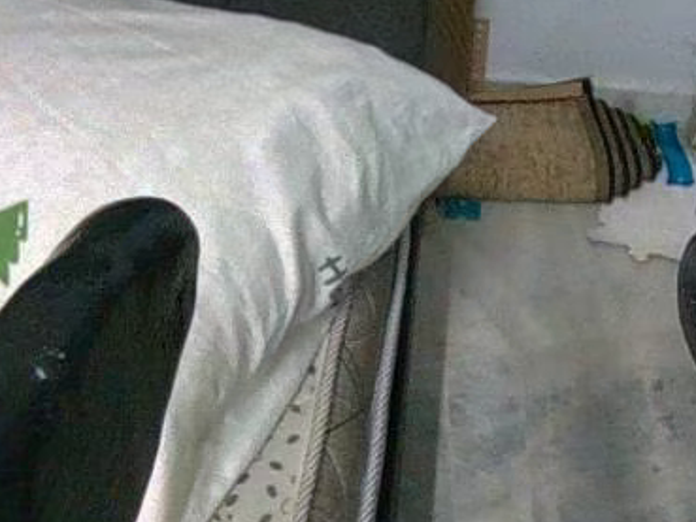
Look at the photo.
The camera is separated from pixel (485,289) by 107.0cm.
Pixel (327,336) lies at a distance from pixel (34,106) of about 24.8cm.
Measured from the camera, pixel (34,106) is 48.2cm away.
